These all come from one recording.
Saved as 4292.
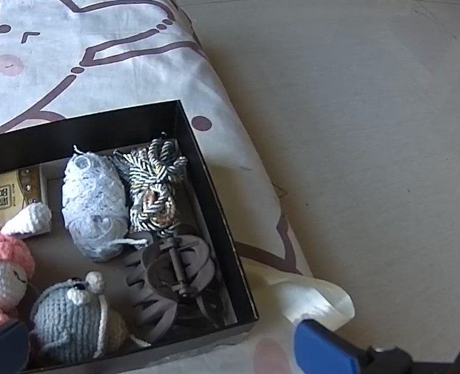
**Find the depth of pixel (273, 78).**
71 centimeters

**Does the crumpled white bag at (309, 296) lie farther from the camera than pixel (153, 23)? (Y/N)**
N

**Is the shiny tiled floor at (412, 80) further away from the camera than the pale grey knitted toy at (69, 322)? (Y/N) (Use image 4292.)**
Y

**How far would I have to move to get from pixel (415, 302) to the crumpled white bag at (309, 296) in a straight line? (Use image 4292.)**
30 centimeters

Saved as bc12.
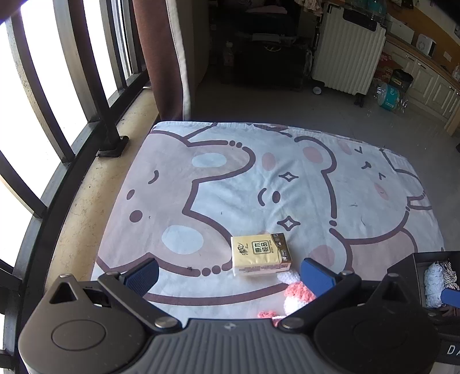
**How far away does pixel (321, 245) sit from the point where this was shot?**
31 centimeters

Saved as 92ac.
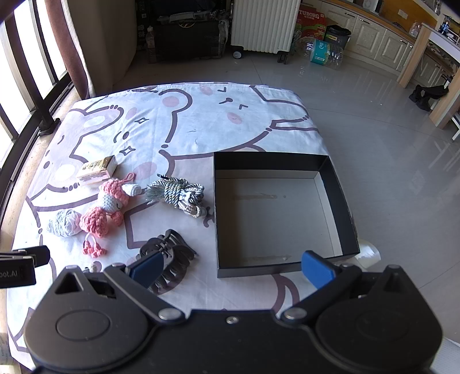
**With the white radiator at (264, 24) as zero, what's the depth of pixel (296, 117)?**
-36 centimeters

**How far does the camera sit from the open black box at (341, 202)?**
30 centimeters

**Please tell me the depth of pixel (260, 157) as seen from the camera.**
34 centimeters

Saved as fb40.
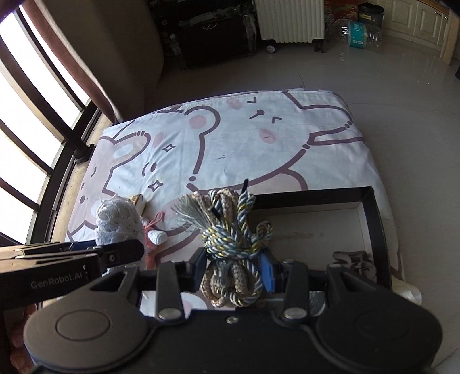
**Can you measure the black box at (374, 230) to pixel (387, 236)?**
7 centimeters

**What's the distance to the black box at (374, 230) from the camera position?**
25 centimeters

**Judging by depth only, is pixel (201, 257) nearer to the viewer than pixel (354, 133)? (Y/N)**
Y

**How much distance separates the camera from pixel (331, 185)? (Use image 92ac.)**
33 centimeters

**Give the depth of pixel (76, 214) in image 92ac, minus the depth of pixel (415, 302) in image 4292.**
-23 centimeters

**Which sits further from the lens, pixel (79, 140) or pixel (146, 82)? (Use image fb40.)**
pixel (146, 82)

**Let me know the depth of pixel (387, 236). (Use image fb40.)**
29 centimeters

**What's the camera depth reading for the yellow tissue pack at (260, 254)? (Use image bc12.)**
27 centimeters

